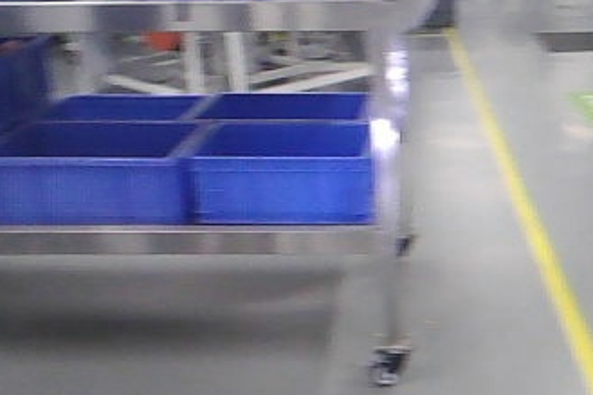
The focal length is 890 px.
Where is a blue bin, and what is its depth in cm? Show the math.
Position in the image: (269, 170)
Edge pixels: (191, 174), (374, 174)
Size in pixels = 374 − 191 = 183 px
Actual size ≈ 40.1 cm
Depth = focal length × actual size ÷ size in pixels = 890 × 40.1 ÷ 183 = 195.0 cm
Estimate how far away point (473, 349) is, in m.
2.267
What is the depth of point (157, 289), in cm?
259.3
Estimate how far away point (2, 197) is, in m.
1.964
